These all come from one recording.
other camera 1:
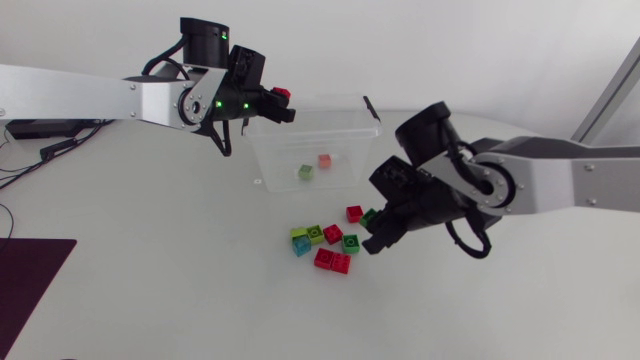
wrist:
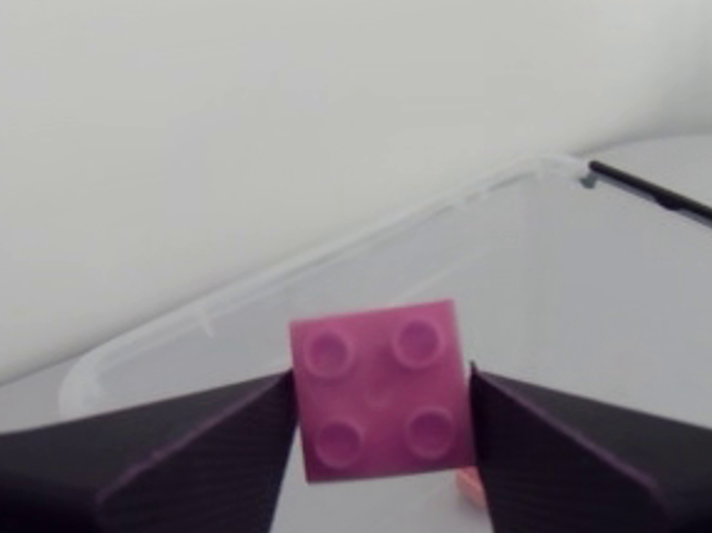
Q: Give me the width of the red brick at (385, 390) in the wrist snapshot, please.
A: 0.031 metres
